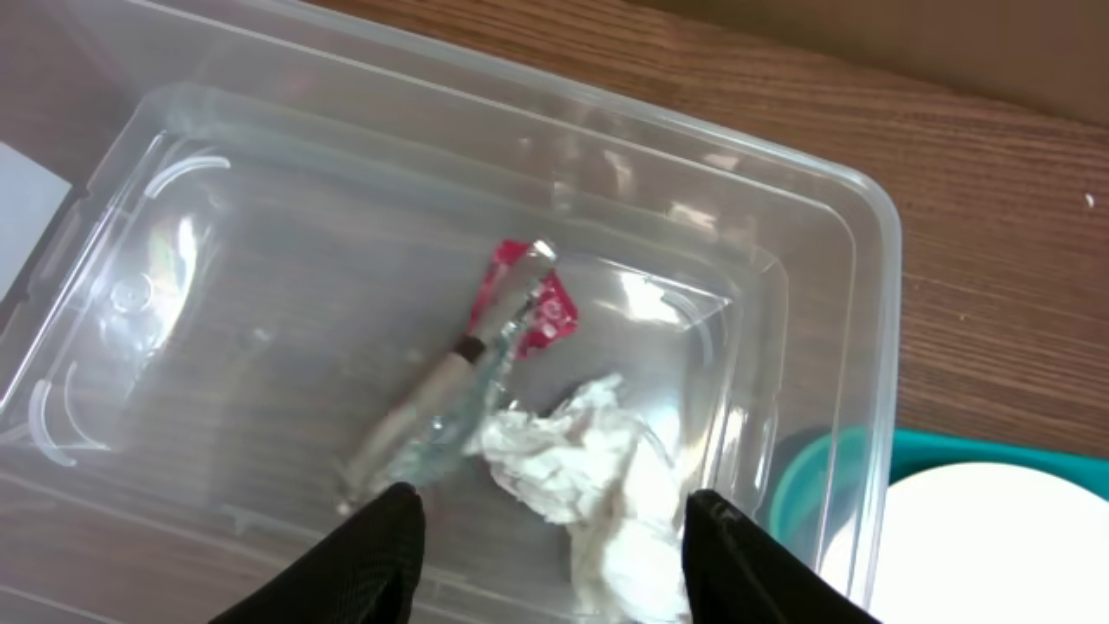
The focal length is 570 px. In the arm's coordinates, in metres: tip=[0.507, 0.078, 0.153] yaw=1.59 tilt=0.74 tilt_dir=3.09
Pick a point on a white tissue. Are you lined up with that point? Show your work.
White tissue: at (581, 477)
Spot straight below the gripper: (529, 493)
Offset right in the picture ≈ 0.018 m
Offset up in the picture ≈ 0.007 m
Picture right, in the arm's axes = (cos(yaw), sin(yaw)) = (cos(1.59), sin(1.59)) = (-0.019, 1.000)
Picture up, in the arm's axes = (-sin(yaw), cos(yaw)) = (-1.000, -0.019)
Move = offset right · picture right + offset up · picture up = 0.018 · (-0.019, 1.000) + 0.007 · (-1.000, -0.019) = (-0.007, 0.018) m
Target = tip + move = (0.507, 0.078) + (-0.007, 0.018) = (0.500, 0.096) m
Length of the move = √((-0.007)² + 0.018²) = 0.019 m
Lined up (within 0.02 m)? 0.019 < 0.02, so yes
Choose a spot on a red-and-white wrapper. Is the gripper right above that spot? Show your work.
Red-and-white wrapper: at (553, 314)
Spot straight below the gripper: (529, 493)
Offset right in the picture ≈ 0.008 m
Offset up in the picture ≈ 0.073 m
Picture right, in the arm's axes = (cos(yaw), sin(yaw)) = (cos(1.59), sin(1.59)) = (-0.019, 1.000)
Picture up, in the arm's axes = (-sin(yaw), cos(yaw)) = (-1.000, -0.019)
Move = offset right · picture right + offset up · picture up = 0.008 · (-0.019, 1.000) + 0.073 · (-1.000, -0.019) = (-0.073, 0.007) m
Target = tip + move = (0.507, 0.078) + (-0.073, 0.007) = (0.434, 0.085) m
Length of the move = √((-0.073)² + 0.007²) = 0.073 m
Lined up (within 0.02 m)? 0.073 ≥ 0.02, so no
